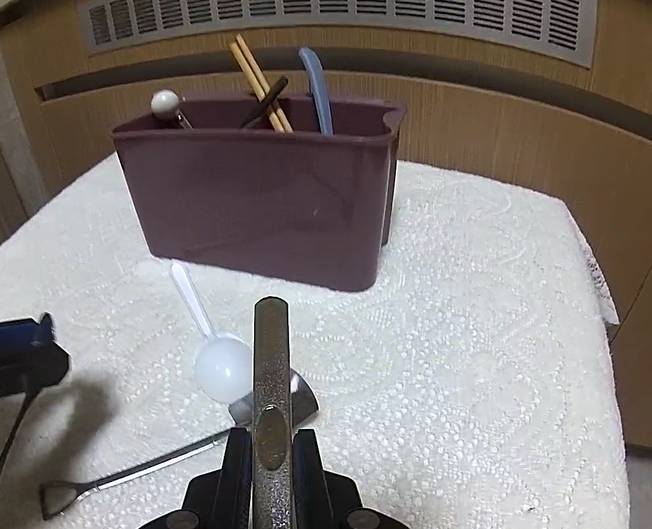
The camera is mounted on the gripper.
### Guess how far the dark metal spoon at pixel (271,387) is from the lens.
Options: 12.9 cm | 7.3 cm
12.9 cm

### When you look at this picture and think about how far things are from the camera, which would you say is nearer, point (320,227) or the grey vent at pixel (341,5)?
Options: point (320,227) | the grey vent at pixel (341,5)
point (320,227)

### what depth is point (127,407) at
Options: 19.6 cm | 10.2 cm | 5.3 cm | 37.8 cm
19.6 cm

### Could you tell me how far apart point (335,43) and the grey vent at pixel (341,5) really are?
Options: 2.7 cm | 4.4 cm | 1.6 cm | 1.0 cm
4.4 cm

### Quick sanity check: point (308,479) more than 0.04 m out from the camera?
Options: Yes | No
Yes

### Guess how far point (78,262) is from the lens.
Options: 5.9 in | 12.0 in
12.0 in

